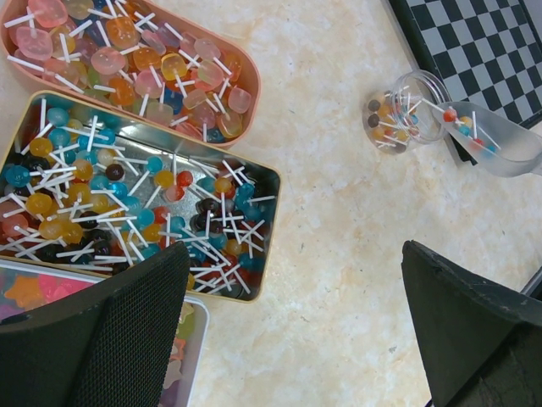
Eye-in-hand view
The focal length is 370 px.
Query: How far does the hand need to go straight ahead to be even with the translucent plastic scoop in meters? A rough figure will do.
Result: Something like 0.19m.
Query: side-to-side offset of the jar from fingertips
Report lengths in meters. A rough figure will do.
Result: It's 0.13m right.
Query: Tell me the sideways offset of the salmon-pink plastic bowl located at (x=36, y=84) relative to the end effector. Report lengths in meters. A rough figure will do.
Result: Something like 0.18m left.
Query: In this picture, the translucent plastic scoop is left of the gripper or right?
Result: I'm going with right.
